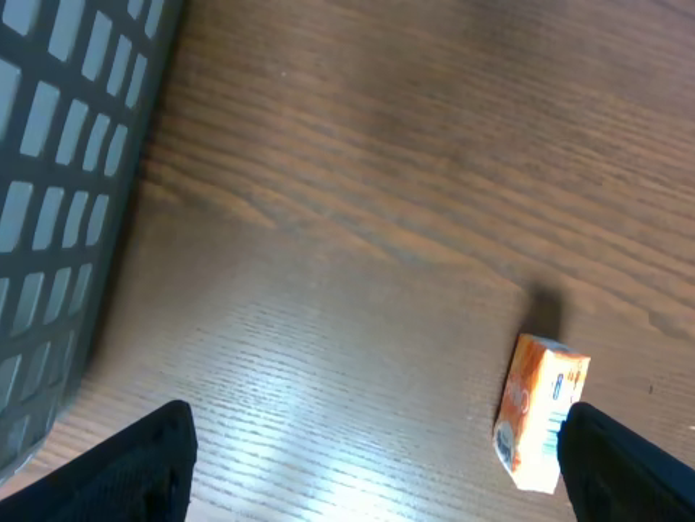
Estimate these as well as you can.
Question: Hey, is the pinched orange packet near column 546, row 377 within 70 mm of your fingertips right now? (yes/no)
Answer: No.

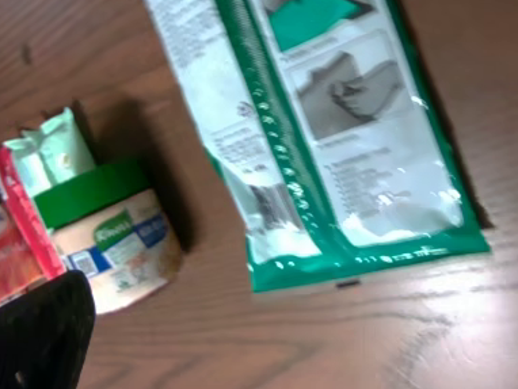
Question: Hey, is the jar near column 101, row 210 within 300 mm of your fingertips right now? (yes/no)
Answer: Yes.

